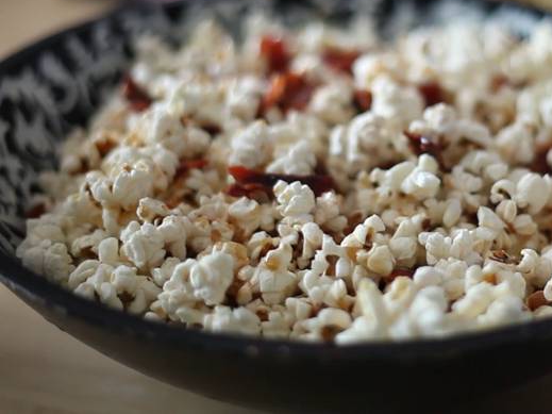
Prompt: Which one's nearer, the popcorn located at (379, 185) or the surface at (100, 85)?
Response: Between the popcorn located at (379, 185) and the surface at (100, 85), the lens is nearest to the popcorn located at (379, 185).

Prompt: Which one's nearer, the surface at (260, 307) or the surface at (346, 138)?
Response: Between the surface at (260, 307) and the surface at (346, 138), the lens is nearest to the surface at (260, 307).

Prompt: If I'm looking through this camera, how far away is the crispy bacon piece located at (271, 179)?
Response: Along the camera's viewing axis, the crispy bacon piece located at (271, 179) is 58.5 centimeters out.

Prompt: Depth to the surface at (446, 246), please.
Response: The surface at (446, 246) sits 54.9 centimeters from the camera.

